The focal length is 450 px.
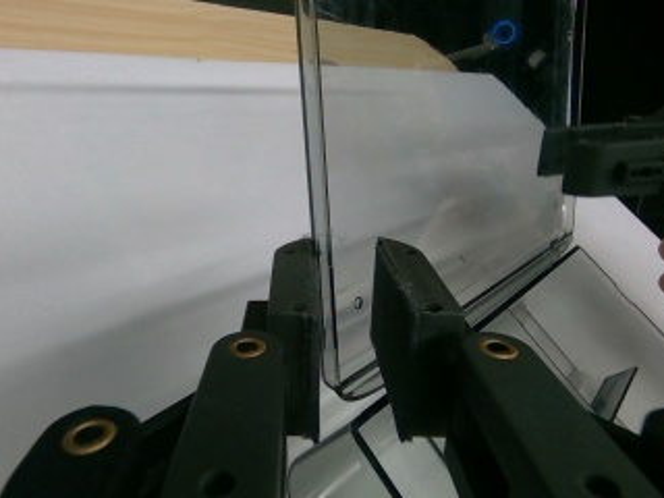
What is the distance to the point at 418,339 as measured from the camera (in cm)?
7.8

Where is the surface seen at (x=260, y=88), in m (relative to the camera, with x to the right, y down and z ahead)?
(-0.041, -0.091, 0.253)

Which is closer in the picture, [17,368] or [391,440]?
[17,368]

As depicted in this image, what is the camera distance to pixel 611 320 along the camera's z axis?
8.86 inches

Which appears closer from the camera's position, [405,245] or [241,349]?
[241,349]

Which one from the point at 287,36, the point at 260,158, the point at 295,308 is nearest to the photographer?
the point at 295,308

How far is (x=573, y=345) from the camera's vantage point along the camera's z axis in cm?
23.9

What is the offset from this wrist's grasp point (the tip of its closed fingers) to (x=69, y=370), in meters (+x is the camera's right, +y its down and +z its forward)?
(-0.074, 0.026, 0.002)

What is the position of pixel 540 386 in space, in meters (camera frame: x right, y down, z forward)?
(0.028, 0.019, 0.063)

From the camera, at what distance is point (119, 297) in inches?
5.31

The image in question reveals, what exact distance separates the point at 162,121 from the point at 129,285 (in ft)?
0.29

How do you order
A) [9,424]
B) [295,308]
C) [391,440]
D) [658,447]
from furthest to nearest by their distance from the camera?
[391,440] > [9,424] > [295,308] > [658,447]

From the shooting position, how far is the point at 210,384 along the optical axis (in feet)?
0.20

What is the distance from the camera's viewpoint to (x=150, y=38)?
0.874 ft

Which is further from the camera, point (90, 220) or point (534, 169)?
point (534, 169)

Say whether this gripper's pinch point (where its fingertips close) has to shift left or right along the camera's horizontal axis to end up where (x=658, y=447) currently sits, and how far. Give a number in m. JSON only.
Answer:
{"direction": "right", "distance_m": 0.037}

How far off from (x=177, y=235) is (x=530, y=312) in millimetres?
189

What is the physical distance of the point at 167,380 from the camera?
0.420 ft

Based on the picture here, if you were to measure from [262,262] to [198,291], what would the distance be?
0.102 feet

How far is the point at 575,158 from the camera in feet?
0.65

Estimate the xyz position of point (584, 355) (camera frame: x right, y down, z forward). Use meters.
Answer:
(0.128, 0.055, 0.237)

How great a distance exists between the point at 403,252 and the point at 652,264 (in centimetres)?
40.9

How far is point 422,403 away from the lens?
0.265 ft

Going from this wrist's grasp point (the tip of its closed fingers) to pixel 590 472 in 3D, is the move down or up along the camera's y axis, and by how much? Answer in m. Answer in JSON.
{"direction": "down", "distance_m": 0.017}

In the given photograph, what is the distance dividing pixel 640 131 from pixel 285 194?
0.17 meters

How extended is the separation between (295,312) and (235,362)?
0.052 ft

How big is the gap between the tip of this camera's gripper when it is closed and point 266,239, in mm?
78
